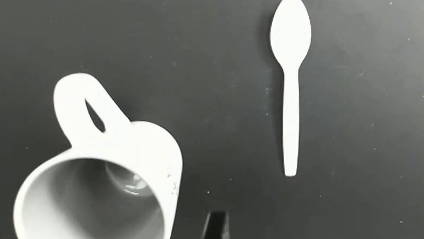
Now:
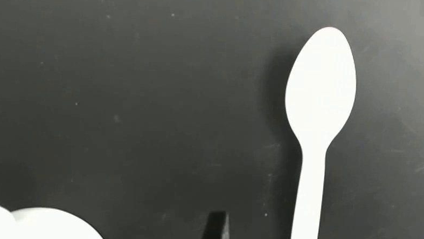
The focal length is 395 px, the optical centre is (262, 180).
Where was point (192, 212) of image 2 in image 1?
[222, 116]
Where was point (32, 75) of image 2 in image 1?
[125, 42]
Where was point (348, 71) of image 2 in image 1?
[305, 20]
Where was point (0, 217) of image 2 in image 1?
[124, 119]
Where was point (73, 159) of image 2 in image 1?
[152, 89]
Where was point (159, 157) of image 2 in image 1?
[200, 84]
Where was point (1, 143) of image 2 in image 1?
[111, 83]
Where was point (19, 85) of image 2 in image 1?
[118, 48]
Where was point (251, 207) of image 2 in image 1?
[257, 110]
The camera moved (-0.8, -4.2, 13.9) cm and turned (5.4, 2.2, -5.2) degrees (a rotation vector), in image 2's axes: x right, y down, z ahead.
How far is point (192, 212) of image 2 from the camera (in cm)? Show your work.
In image 1: (222, 116)
Lens distortion: small
Without the rotation = (222, 116) rotated by (-5.4, -2.2, 5.2) degrees = (211, 149)
Shift in y = 149 - 212 = -63 px
Pixels from centre = 149 - 180 = -31 px
Depth = (focal length * move down - pixels from centre * move ahead) / shift = (395 * (-4.2) - (-31) * 13.9) / (-63) = (-1659 - (-430.9)) / (-63) = -1228.1 / (-63) = 19.5 cm
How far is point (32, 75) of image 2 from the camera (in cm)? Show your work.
In image 1: (125, 42)
Lens distortion: small
Without the rotation = (125, 42) rotated by (-5.4, -2.2, 5.2) degrees = (123, 69)
Shift in x = 123 - 32 = 91 px
Pixels from centre = 123 - 262 = -139 px
Depth = (focal length * move right - pixels from centre * move ahead) / shift = (395 * (-0.8) - (-139) * 13.9) / 91 = (-316 - (-1932.1)) / 91 = 1616.1 / 91 = 17.8 cm
